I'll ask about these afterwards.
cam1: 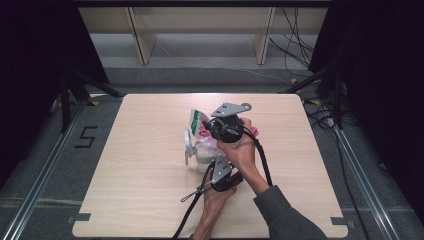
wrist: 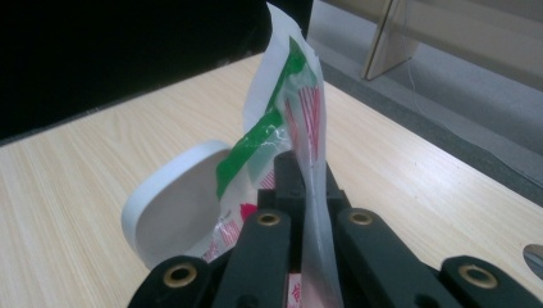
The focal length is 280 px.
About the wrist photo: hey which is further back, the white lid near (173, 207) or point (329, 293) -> the white lid near (173, 207)
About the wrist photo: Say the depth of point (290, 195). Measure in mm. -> 81 millimetres
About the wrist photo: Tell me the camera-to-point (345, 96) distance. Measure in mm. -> 501 millimetres
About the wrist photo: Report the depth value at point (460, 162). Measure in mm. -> 407 millimetres
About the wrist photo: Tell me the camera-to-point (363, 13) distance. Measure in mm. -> 1621 millimetres
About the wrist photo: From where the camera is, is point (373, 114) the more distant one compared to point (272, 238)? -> yes
